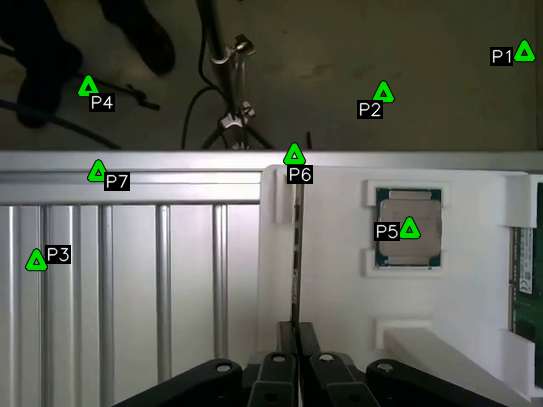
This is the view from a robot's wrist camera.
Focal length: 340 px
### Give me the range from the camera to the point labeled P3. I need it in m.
approximately 0.226 m

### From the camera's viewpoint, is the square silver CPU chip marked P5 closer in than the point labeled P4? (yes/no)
yes

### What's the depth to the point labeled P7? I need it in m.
approximately 0.229 m

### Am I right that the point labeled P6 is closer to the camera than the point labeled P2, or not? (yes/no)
yes

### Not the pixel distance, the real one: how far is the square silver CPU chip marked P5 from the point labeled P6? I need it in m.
approximately 0.092 m

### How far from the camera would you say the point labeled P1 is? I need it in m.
approximately 1.161 m

